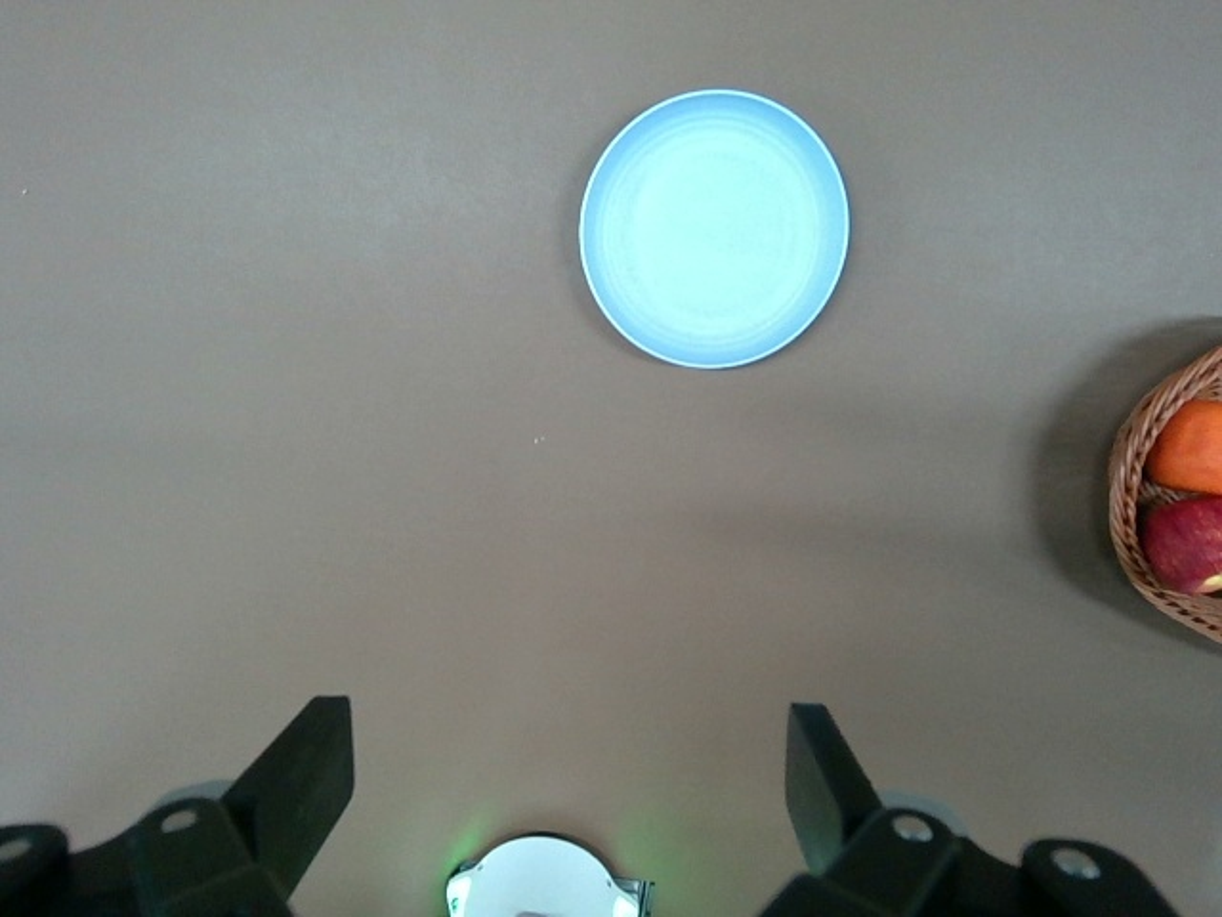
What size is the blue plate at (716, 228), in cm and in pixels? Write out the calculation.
Real span: about 20.1 cm
Edge pixels: (715, 90), (715, 369)
Apparent span = 369 - 90 = 279 px
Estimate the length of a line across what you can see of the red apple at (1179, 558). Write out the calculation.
Real span: about 6.9 cm
Edge pixels: (1179, 499), (1179, 593)
Apparent span = 593 - 499 = 94 px
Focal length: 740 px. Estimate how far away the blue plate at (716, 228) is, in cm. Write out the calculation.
Depth = focal length * real span / apparent span = 740 * 20.1 / 279 = 53.3 cm
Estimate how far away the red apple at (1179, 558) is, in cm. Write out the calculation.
Depth = focal length * real span / apparent span = 740 * 6.9 / 94 = 54.3 cm
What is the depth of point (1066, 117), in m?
0.54
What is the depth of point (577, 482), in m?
0.63
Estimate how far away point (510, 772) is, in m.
0.70
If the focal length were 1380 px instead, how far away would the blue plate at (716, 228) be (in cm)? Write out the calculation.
Depth = focal length * real span / apparent span = 1380 * 20.1 / 279 = 99.4 cm
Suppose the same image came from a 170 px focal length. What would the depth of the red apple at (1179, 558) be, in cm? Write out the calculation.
Depth = focal length * real span / apparent span = 170 * 6.9 / 94 = 12.5 cm
